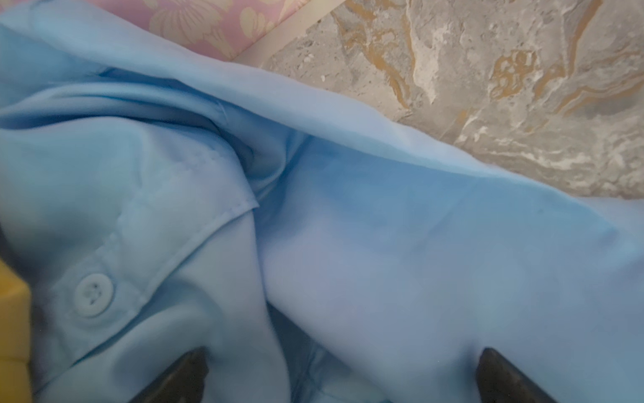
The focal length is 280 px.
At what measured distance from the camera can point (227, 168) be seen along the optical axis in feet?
0.341

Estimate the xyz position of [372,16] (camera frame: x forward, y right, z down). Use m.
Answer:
(0.155, 0.028, -0.095)

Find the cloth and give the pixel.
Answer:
(398, 240)

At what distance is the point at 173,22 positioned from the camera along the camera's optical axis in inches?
6.96

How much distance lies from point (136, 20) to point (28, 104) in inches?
3.74

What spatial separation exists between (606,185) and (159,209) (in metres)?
0.159

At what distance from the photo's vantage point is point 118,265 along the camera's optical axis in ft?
0.300

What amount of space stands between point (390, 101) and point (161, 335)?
0.424 feet

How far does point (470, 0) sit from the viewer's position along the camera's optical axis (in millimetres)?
135

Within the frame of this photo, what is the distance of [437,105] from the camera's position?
0.430 feet

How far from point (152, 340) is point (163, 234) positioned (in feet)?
0.097

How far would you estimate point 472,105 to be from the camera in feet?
0.410

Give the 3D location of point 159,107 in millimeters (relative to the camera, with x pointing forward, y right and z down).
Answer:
(106, -58, -31)

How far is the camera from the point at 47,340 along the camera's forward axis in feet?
0.289

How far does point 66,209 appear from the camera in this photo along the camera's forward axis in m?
0.096

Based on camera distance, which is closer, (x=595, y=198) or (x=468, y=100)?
(x=595, y=198)

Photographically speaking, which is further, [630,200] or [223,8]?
[223,8]
